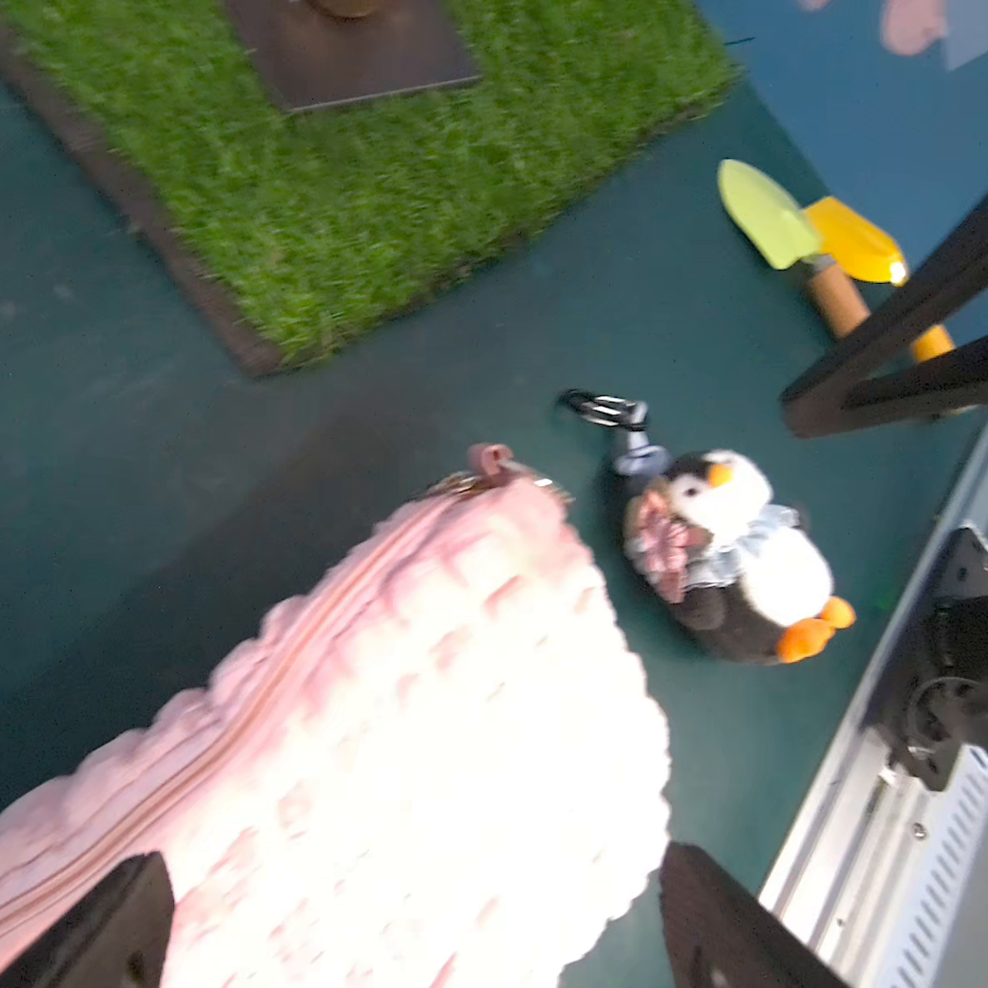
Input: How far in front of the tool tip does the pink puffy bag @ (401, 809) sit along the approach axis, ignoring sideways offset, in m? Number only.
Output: 0.054
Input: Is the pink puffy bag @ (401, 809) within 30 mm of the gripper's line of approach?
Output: no
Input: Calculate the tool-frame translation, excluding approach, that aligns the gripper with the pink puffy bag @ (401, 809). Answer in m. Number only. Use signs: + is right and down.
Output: [-0.005, 0.058]
